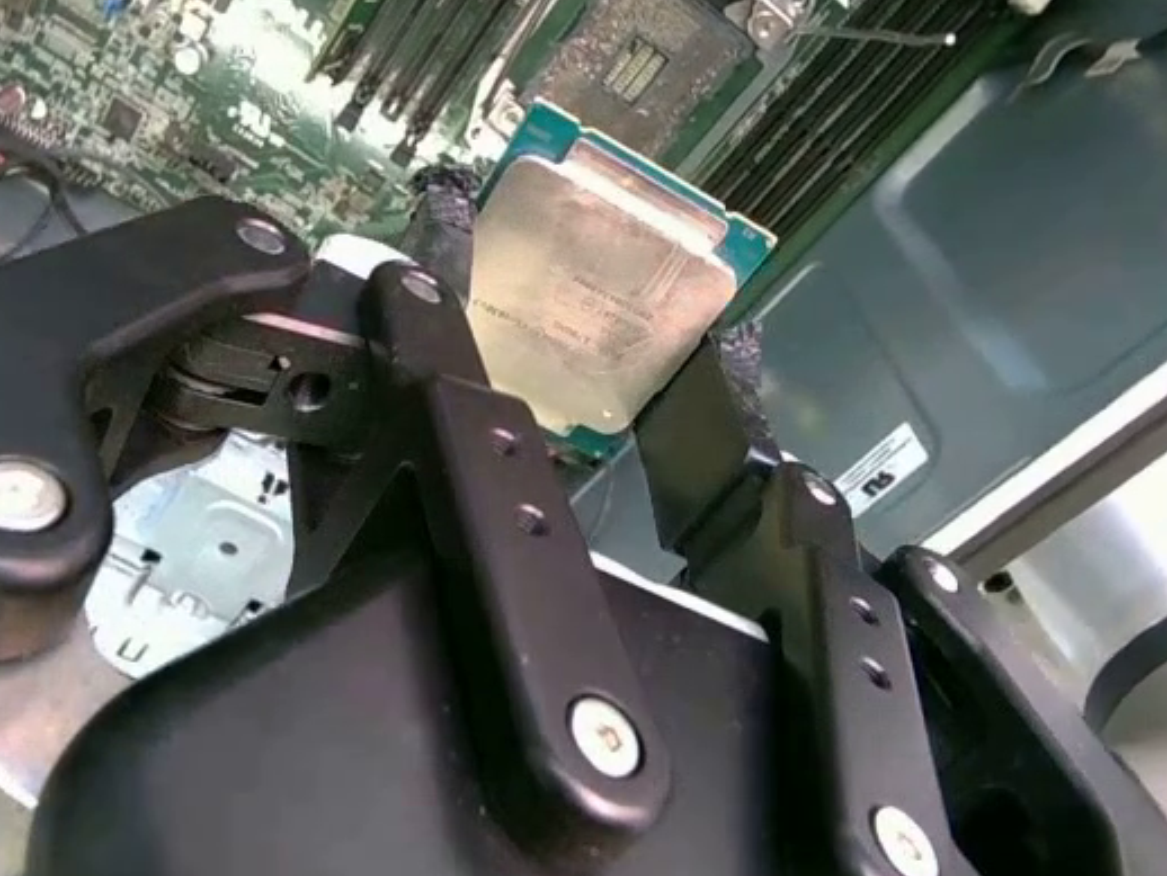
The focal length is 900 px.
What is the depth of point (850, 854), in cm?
6.4
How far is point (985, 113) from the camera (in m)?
0.28
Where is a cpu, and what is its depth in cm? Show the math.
Position in the image: (604, 284)
Opposite edges: (477, 221), (691, 350)
Size in the image = sqrt((691 - 477)^2 + (350 - 221)^2) = 250 px
Actual size: about 4.2 cm
Depth = focal length * actual size / size in the image = 900 * 4.2 / 250 = 15.1 cm
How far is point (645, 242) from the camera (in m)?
0.14
